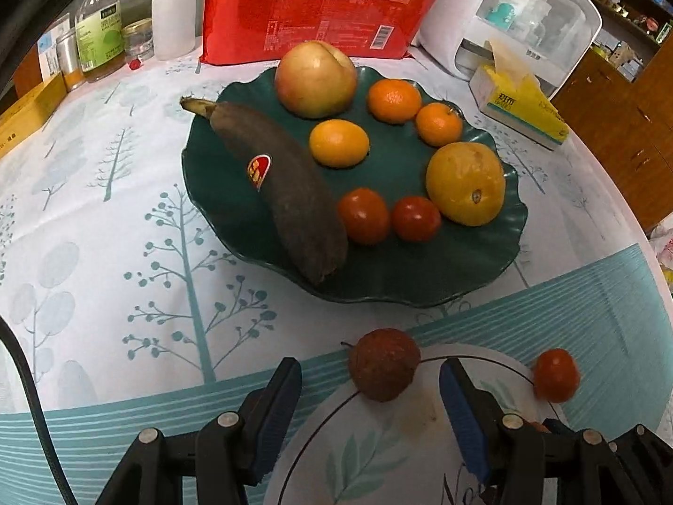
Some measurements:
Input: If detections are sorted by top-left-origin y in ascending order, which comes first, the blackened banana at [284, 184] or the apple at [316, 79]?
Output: the apple
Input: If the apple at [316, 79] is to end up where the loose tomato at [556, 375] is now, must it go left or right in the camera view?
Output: right
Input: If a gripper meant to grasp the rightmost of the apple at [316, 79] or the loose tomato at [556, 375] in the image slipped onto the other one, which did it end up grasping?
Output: the apple
